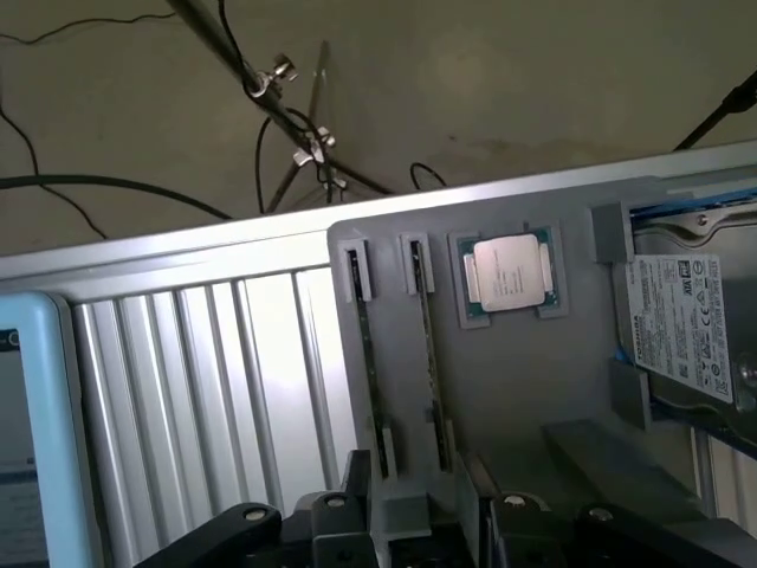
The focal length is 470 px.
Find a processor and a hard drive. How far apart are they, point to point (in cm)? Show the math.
Processor: at (511, 275), depth ≈ 27.1 cm
Hard drive: at (692, 331), depth ≈ 20.6 cm
Difference in the image plane ≈ 6.9 cm
Depth difference = 27.1 - 20.6 = 6.5 cm
Straight-line distance = √(difference in the image plane² + depth difference²) = √(6.9² + 6.5²) = 9.5 cm
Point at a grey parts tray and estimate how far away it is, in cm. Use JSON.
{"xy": [532, 391], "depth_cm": 28.8}
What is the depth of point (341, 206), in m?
0.29
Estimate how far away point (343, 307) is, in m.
0.29
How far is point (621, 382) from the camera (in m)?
0.27
